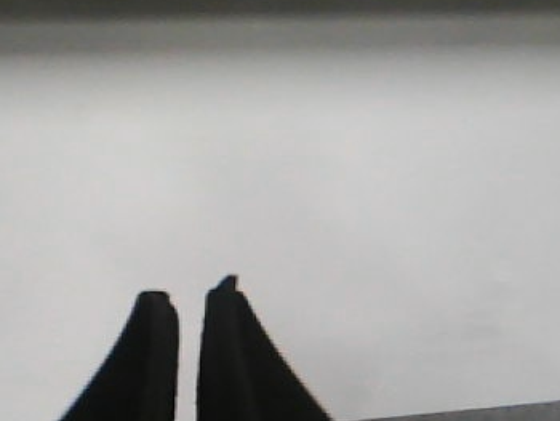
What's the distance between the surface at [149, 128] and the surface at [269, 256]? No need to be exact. 11 cm
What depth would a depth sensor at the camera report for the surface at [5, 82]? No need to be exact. 39 cm
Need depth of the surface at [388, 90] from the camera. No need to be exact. 45 cm
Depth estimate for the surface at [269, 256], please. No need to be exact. 48 cm
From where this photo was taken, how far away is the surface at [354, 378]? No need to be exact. 54 cm
